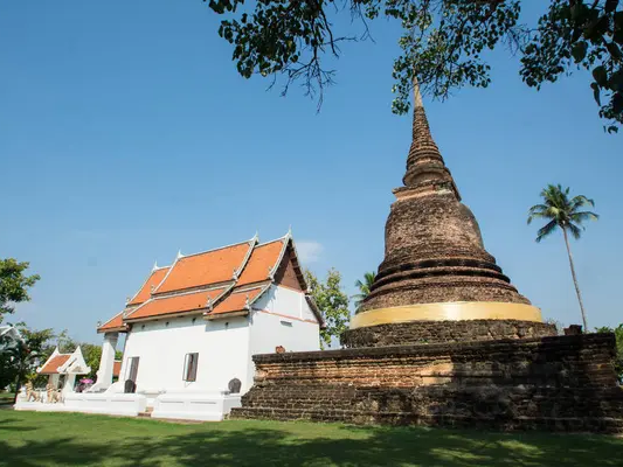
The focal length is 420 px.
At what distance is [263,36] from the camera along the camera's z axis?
500 cm

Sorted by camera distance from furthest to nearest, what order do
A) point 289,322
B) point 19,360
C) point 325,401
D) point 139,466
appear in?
point 19,360
point 289,322
point 325,401
point 139,466

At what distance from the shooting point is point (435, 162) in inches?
569

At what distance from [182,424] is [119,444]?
3.87 metres

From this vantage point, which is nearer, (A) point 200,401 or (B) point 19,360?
(A) point 200,401

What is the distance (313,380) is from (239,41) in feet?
27.9

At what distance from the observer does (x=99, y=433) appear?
8.32 m

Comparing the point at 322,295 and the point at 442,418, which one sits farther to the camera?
the point at 322,295

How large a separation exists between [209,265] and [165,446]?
15.2 metres

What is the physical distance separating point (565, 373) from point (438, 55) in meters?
6.29

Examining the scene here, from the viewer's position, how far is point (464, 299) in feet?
34.8

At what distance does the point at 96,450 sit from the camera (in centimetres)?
626

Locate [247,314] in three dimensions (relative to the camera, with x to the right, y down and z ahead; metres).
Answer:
(-2.51, 3.18, 16.55)

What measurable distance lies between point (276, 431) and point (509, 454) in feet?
14.4

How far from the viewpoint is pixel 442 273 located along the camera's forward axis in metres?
11.4

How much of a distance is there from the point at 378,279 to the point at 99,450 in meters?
8.57

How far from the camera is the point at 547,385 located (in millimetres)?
7759

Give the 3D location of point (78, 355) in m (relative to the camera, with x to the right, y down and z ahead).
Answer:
(-14.24, 7.50, 26.19)

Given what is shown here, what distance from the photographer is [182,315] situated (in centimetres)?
1873

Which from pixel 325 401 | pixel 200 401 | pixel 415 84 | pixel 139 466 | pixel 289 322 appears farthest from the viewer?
pixel 289 322

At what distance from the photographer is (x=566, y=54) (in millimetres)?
6331

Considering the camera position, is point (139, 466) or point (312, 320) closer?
point (139, 466)

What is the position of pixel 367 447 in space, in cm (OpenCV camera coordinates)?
(81, 309, 606)
